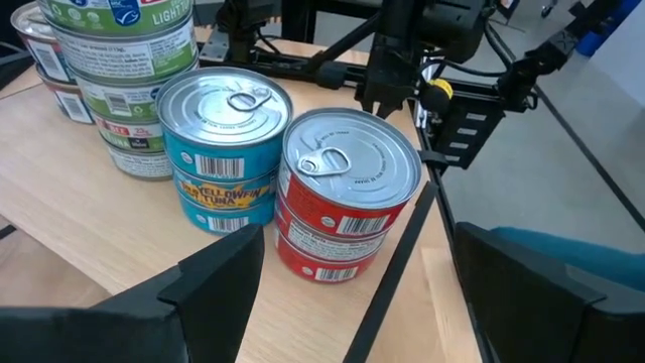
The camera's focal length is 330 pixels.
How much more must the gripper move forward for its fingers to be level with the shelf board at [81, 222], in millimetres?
125

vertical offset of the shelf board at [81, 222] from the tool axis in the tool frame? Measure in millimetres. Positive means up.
-56

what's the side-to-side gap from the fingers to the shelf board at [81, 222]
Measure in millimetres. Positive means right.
-197

